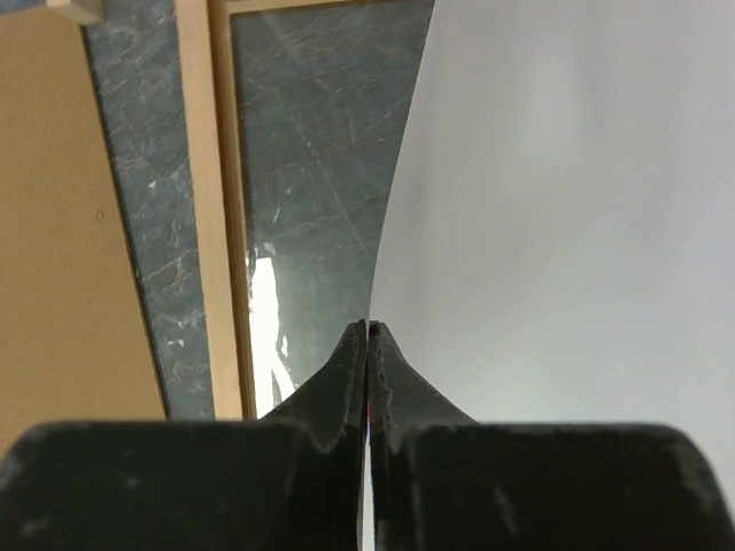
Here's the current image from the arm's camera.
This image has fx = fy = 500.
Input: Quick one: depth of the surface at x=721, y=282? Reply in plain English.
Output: Measured from the camera, the surface at x=721, y=282 is 22.7 cm away.
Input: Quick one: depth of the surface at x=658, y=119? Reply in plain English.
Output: Measured from the camera, the surface at x=658, y=119 is 22.3 cm away.
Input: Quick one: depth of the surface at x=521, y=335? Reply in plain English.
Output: Measured from the camera, the surface at x=521, y=335 is 24.5 cm away.
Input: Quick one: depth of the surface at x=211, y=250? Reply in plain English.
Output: Measured from the camera, the surface at x=211, y=250 is 23.7 cm away.
